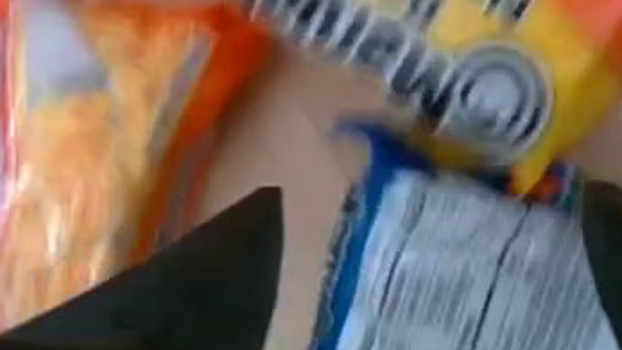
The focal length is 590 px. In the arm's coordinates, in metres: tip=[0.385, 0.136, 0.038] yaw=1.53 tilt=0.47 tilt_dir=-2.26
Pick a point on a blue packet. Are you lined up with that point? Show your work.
Blue packet: at (463, 304)
Where the gripper would land: (453, 200)
Gap right in the picture ≈ 0.003 m
Gap up in the picture ≈ -0.022 m
Picture right, in the arm's axes = (cos(yaw), sin(yaw)) = (cos(1.53), sin(1.53)) = (0.041, 0.999)
Picture up, in the arm's axes = (-sin(yaw), cos(yaw)) = (-0.999, 0.041)
Move = gap right * picture right + gap up * picture up = 0.003 * (0.041, 0.999) + (-0.022) * (-0.999, 0.041) = (0.022, 0.002) m
New position = tip + move = (0.385, 0.136) + (0.022, 0.002) = (0.407, 0.138) m
Length of the move = sqrt(0.022^2 + 0.002^2) = 0.022 m
Lined up (within 0.02 m)? 0.022 >= 0.02, so no
